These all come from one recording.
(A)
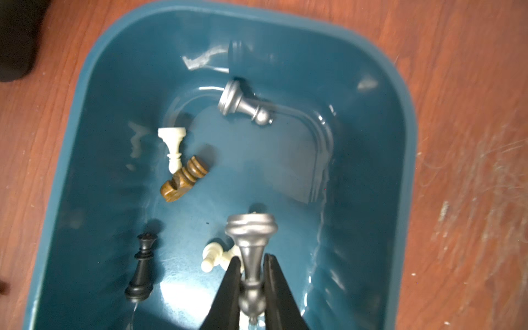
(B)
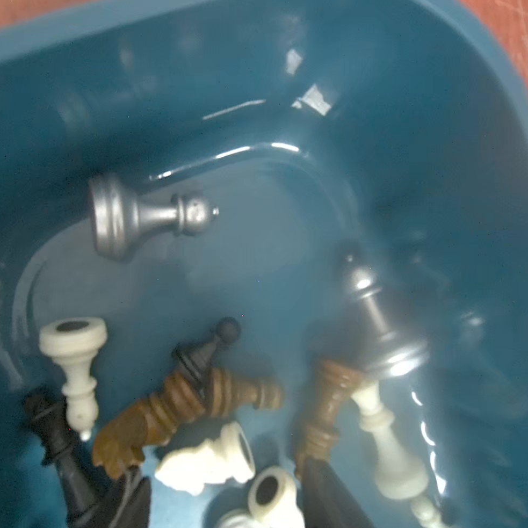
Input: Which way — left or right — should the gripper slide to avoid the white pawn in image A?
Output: right
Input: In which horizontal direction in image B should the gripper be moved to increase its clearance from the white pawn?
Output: right
